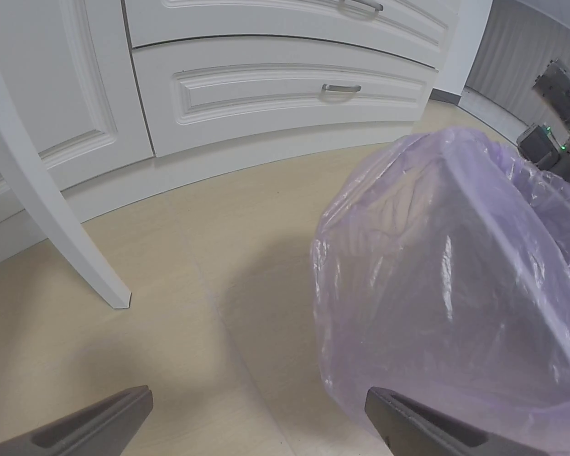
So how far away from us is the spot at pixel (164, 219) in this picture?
It's roughly 38.8 cm from the lens.
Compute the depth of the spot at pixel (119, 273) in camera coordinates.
I'd say 30.1 cm.
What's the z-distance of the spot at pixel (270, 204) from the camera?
The depth is 44.7 cm.
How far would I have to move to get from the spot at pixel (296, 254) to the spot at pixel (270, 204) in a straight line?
~12.3 cm
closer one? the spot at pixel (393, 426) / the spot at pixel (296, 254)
Looks like the spot at pixel (393, 426).
